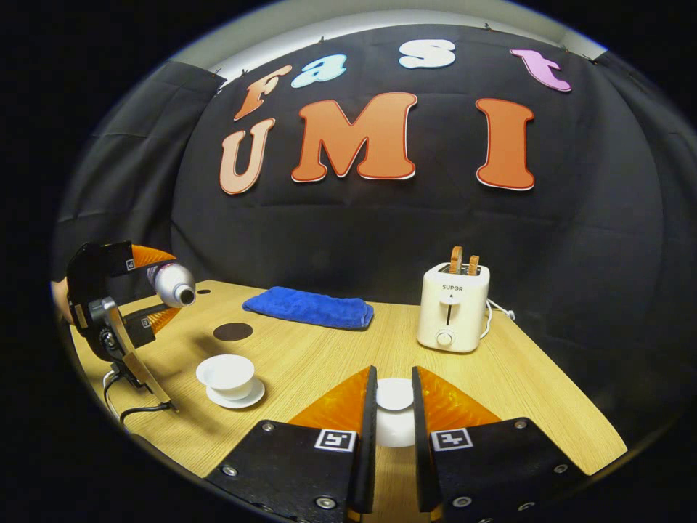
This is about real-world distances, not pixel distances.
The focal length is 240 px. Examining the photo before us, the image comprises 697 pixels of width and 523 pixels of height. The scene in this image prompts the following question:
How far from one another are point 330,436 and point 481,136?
0.60 metres

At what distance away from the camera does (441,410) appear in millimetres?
84

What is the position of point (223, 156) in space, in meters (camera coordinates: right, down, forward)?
(-0.526, -0.468, 0.748)

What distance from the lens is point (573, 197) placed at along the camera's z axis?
326mm

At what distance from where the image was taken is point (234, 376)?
0.22 metres

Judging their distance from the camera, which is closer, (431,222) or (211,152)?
(431,222)

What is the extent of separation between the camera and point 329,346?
0.41 metres

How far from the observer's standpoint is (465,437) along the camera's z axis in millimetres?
55

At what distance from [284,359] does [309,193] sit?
18.88 inches

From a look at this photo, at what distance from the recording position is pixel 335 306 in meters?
0.58

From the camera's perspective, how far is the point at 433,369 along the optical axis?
0.31 meters

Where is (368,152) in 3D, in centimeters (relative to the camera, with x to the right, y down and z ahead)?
(3.9, -30.9, 52.5)

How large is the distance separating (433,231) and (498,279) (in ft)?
0.70

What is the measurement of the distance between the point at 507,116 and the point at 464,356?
613mm

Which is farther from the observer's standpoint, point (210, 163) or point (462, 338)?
point (210, 163)

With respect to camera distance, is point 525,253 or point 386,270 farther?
point 386,270

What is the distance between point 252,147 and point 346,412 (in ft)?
2.84

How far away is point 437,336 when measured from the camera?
14.17 inches

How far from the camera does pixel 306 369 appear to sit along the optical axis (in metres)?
0.33

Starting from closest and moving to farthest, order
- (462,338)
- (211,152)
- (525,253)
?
(462,338) < (525,253) < (211,152)

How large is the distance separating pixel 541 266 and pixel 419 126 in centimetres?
48.8

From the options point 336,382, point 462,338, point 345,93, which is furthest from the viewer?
point 345,93

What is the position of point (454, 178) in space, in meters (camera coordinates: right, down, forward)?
(0.231, -0.219, 0.457)
